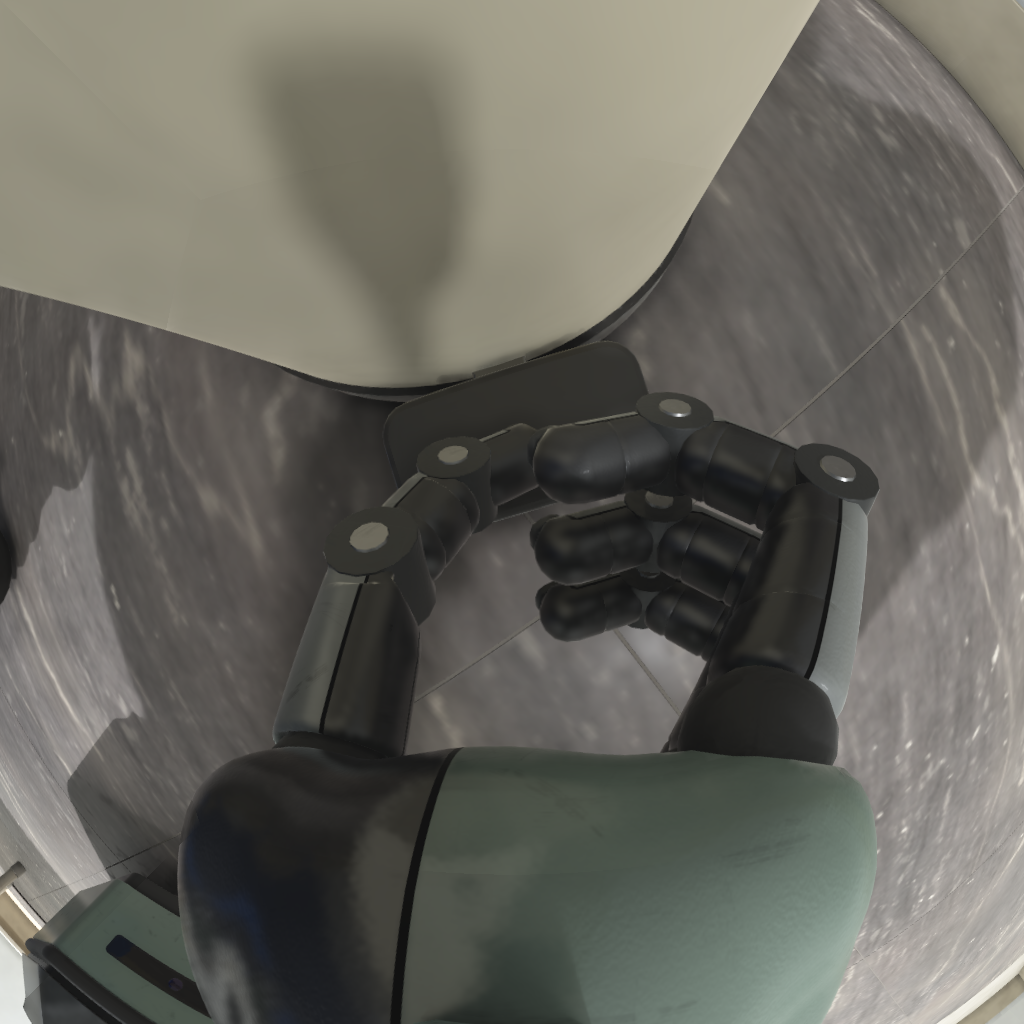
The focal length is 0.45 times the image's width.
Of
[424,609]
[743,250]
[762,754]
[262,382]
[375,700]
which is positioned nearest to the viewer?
[762,754]

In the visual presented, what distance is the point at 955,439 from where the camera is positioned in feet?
0.585

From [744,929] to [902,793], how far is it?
0.370m

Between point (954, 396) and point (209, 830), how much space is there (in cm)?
33.9

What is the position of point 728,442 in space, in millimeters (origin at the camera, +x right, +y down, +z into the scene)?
(39, -13, 77)

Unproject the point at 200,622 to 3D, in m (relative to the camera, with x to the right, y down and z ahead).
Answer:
(-0.182, 0.065, 0.222)

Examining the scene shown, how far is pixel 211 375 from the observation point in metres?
0.205

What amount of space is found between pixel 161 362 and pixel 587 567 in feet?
0.876

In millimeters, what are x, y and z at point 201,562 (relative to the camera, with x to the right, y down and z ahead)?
(-174, 28, 218)

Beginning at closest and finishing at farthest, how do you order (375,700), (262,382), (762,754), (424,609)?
(762,754)
(375,700)
(424,609)
(262,382)

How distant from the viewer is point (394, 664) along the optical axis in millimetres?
75

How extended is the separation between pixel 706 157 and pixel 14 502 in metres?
0.503

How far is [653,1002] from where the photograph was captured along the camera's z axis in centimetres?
1.6

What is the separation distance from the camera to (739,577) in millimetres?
86

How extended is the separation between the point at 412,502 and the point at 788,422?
180 mm

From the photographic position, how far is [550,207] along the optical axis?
0.062 meters

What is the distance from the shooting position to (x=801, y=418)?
0.613 feet

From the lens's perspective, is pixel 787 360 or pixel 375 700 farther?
pixel 787 360

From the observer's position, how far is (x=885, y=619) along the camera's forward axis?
0.636ft

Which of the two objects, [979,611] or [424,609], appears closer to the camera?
[424,609]

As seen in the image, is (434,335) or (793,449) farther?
(434,335)

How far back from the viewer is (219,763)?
236 millimetres

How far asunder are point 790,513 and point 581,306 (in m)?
0.093
